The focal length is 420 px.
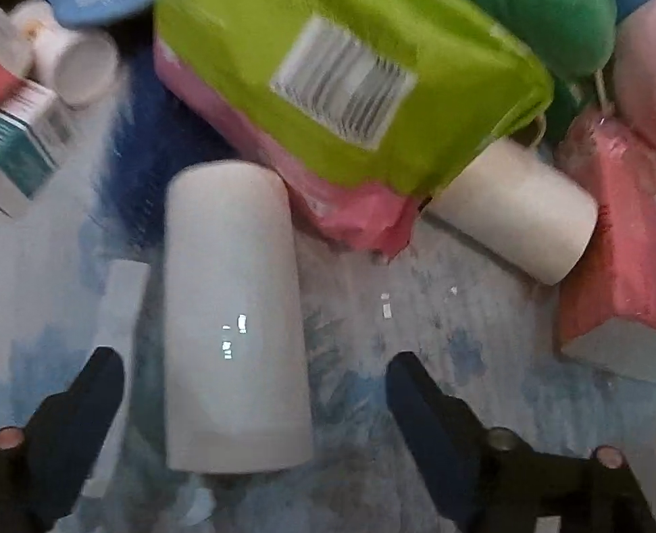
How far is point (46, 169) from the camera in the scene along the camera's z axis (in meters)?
0.165

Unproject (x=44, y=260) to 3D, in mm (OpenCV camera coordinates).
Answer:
(-124, -1, 153)

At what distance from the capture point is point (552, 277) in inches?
6.42

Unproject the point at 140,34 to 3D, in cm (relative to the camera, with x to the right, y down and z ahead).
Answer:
(-10.1, -13.2, 19.0)

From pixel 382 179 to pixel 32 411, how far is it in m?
0.161

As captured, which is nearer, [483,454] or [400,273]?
[483,454]

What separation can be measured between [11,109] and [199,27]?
102mm

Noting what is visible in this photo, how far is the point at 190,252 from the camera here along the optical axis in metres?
0.126

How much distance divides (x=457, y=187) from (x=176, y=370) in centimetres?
12.3

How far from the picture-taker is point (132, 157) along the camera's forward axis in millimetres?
171

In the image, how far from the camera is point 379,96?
10.8cm

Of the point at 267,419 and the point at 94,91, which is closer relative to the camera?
the point at 267,419

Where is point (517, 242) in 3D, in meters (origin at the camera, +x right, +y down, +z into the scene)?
(0.079, -0.009, 0.159)

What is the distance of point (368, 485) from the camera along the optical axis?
140 mm

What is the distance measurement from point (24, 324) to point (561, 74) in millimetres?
229

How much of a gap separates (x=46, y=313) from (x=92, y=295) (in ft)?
0.076

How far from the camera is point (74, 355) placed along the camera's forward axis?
0.141 meters

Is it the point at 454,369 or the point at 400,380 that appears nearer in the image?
the point at 400,380

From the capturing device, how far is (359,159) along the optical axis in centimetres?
12.4

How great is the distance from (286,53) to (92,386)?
0.107 metres

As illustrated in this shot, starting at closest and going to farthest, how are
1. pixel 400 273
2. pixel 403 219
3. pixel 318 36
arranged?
pixel 318 36 < pixel 403 219 < pixel 400 273

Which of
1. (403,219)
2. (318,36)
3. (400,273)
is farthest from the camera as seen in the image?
(400,273)

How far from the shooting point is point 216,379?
11.1cm
